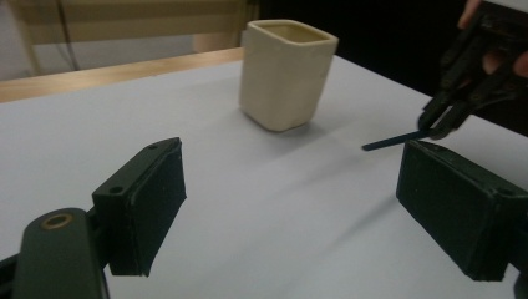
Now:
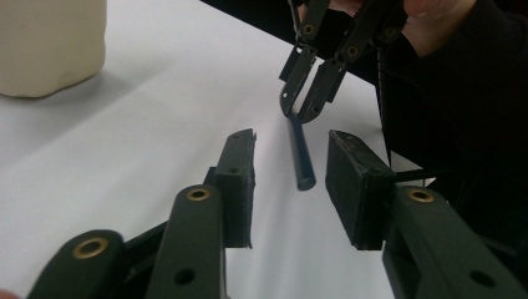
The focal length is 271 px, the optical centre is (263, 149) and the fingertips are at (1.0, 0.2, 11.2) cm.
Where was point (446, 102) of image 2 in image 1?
out of view
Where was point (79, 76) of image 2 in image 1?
[300, 122]
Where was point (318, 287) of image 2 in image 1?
out of view
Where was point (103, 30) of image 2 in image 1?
[319, 97]
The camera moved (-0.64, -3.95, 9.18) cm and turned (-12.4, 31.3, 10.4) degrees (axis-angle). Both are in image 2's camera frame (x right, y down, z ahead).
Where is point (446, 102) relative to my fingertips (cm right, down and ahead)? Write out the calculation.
In image 1: out of view, so can't triangulate
Depth ~ 26.6 cm
Right of the camera ~ 18.1 cm
Down from the camera ~ -4.7 cm
Offset = (right, down, depth) - fingertips = (18.1, -4.7, 26.6) - (1.0, 0.2, 11.2) = (17.1, -4.9, 15.4) cm
Is that point where the fingertips would close? no
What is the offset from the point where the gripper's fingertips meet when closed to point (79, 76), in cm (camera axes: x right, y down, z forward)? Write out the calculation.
In image 1: (300, 122)
Lens distortion: small
With the camera's turn undone = (300, 122) rotated by (12.4, -31.3, -10.4) degrees = (130, 62)
Disparity in x = 130 - 79 = 51 px
Pixels from centre = 130 - 263 = -133 px
Depth = (focal length * move right - pixels from centre * move ahead) / disparity = (271 * (-0.64) - (-133) * 9.18) / 51 = (-173.44 - (-1220.94)) / 51 = 1047.5 / 51 = 20.5 cm
Right of the camera ~ -14.1 cm
Down from the camera ~ -5.6 cm
Offset = (right, down, depth) - fingertips = (-14.1, -5.6, 20.5) - (1.0, 0.2, 11.2) = (-15.1, -5.8, 9.3) cm
Is that point where the fingertips would close? no
